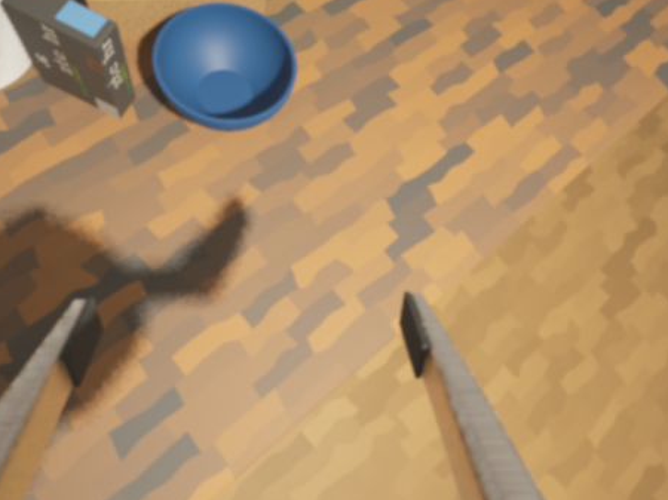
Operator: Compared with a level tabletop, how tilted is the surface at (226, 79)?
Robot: 0 deg
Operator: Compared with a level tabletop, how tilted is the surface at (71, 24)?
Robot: 1 deg
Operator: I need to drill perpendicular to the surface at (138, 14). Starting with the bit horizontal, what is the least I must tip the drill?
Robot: 0 deg
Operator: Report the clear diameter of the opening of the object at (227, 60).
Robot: 8.0 cm
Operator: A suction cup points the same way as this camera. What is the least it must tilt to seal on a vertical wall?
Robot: 69 deg
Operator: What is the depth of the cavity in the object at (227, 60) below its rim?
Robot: 3.4 cm
